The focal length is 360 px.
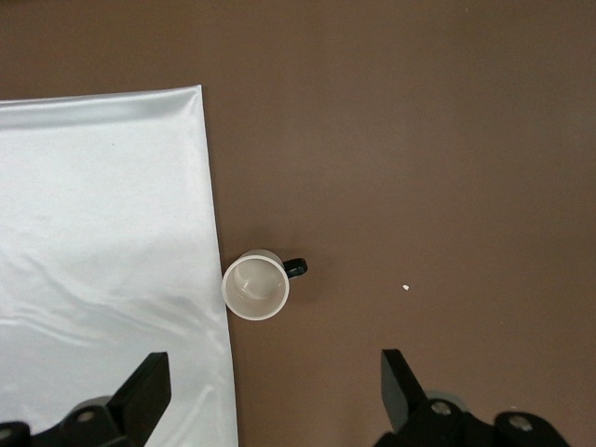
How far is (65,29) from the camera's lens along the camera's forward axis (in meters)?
0.552

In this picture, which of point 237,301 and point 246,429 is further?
point 246,429

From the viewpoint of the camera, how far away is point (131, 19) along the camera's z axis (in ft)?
1.818

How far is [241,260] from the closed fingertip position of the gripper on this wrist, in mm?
342

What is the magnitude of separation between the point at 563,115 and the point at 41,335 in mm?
934

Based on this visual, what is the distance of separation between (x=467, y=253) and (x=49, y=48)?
745 millimetres

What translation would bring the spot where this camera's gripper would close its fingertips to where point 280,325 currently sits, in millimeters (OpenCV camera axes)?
(-22, 109, 440)

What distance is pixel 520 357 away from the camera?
2.036 ft

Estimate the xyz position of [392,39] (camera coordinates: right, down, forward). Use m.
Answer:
(0.147, -0.295, 0.569)

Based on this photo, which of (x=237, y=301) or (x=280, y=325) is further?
(x=280, y=325)

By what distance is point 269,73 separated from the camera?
56.8 centimetres

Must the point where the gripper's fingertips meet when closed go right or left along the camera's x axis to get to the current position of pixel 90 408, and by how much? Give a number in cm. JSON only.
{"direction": "left", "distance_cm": 5.3}

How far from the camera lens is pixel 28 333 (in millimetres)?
588

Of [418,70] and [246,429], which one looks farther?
[246,429]

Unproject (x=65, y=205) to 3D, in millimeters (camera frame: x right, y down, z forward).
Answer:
(-377, -32, 574)

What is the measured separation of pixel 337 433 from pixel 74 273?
0.519 metres

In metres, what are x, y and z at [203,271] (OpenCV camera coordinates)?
(-0.158, 0.076, 0.590)

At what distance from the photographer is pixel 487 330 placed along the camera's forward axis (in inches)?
24.20

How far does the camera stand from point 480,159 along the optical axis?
589 mm

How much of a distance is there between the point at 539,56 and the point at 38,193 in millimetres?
835

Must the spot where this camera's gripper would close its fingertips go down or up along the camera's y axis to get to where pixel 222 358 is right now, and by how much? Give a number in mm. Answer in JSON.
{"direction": "down", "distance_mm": 165}

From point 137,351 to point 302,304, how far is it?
0.937 feet

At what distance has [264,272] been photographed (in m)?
0.585

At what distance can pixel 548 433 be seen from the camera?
0.091 m

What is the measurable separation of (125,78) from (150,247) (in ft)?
0.882
